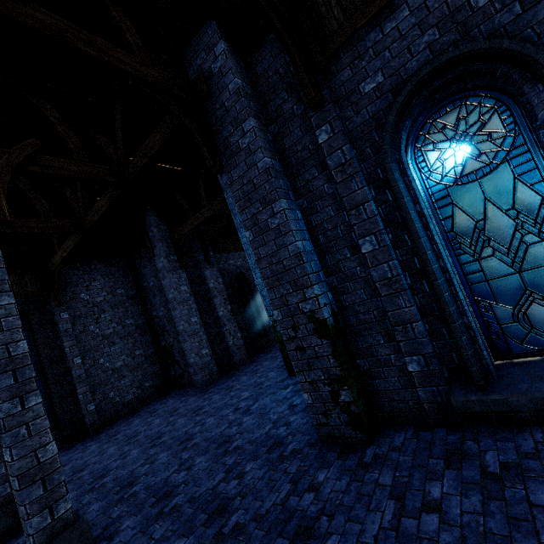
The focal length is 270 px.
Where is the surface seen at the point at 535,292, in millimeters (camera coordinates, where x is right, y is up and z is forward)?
(3472, -274, 3578)

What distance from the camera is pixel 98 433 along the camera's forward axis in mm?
10609

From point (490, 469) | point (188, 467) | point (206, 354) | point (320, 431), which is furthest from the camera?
point (206, 354)

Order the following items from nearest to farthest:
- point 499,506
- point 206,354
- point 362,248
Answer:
point 499,506
point 362,248
point 206,354

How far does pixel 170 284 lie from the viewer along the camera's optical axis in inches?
475

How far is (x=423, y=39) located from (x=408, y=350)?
4298 mm

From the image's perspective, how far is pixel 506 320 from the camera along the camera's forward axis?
12.4 ft

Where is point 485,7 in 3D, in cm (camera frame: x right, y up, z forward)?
(252, 312, 321)

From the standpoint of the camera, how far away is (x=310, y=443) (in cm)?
484

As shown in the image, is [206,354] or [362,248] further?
[206,354]

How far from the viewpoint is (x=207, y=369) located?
11875mm

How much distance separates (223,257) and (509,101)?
43.3 ft

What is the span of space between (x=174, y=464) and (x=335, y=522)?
4139 mm

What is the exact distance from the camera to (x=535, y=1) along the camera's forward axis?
9.77ft

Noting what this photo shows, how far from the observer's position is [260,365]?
39.9 ft

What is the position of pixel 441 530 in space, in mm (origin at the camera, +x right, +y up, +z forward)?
(1639, -2502, 2629)

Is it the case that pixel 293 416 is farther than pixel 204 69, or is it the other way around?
pixel 293 416

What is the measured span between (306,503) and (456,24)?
6369 millimetres

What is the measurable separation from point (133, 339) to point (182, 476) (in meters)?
9.28

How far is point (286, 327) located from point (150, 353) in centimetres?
1112

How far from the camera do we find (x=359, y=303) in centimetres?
455

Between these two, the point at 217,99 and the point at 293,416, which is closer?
the point at 217,99

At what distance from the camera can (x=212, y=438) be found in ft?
21.3
